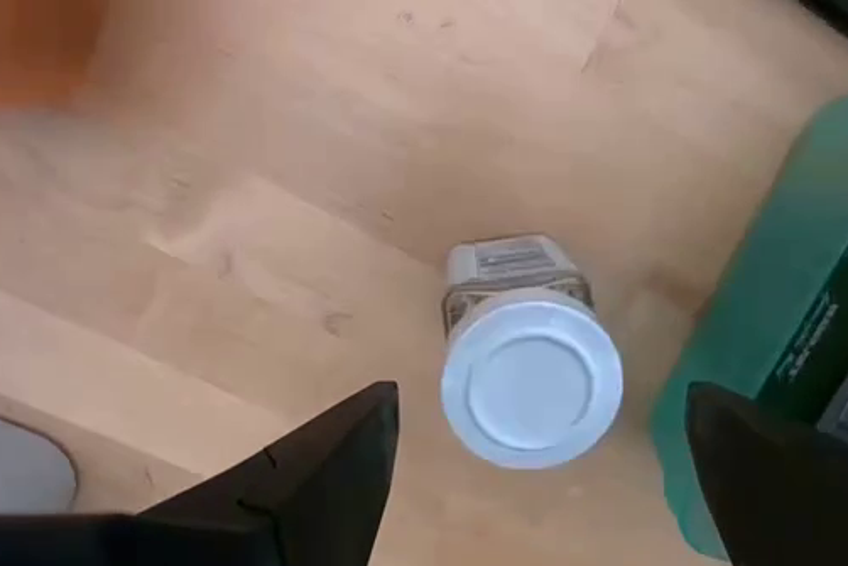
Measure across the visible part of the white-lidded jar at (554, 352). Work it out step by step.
Actual size ≈ 4.0 cm
Edges: (446, 352), (617, 352)
Size in the image = 617 − 446 = 171 px
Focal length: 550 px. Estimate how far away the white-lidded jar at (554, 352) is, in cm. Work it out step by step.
Distance = focal length × actual size ÷ size in the image = 550 × 4.0 ÷ 171 = 12.9 cm
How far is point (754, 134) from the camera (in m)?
0.219
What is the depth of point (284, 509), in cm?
6.1
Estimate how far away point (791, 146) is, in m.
0.221
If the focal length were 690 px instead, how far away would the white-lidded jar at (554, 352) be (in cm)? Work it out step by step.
Distance = focal length × actual size ÷ size in the image = 690 × 4.0 ÷ 171 = 16.1 cm
